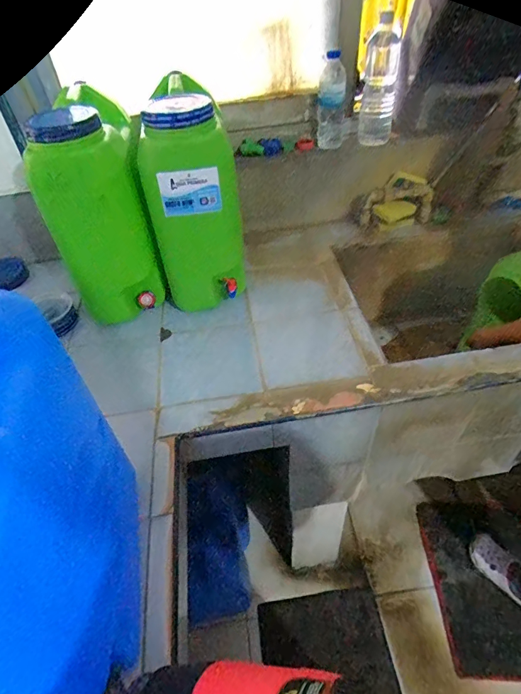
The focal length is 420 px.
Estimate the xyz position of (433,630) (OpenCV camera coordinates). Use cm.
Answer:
(50.6, 83.2, 121.7)

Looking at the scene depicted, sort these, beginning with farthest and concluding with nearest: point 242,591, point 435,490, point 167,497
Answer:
1. point 435,490
2. point 242,591
3. point 167,497

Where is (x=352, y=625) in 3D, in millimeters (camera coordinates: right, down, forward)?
(272, 824, 1228)

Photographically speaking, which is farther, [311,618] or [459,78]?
[311,618]

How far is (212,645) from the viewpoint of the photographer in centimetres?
110.5

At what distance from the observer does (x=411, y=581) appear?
130.6 cm

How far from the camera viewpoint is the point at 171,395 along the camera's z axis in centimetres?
77.3

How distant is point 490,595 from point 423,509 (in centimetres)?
28.7

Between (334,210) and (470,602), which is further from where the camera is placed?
(470,602)

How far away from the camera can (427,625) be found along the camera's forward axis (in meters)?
1.230

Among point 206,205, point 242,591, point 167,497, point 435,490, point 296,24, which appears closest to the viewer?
point 167,497

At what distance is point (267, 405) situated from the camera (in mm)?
752

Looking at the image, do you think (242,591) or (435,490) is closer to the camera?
(242,591)

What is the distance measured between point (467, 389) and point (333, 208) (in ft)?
2.027

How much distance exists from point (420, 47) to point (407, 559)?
1.391m

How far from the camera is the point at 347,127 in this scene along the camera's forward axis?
3.395 ft

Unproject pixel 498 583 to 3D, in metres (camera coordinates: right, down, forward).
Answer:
(0.722, 0.719, 1.261)

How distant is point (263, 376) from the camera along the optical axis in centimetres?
77.2

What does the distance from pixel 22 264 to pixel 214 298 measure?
0.454 meters

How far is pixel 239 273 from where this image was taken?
2.981 feet

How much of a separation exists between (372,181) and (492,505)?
1.111m

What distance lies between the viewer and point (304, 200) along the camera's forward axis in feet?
3.668

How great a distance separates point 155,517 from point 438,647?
106.9cm
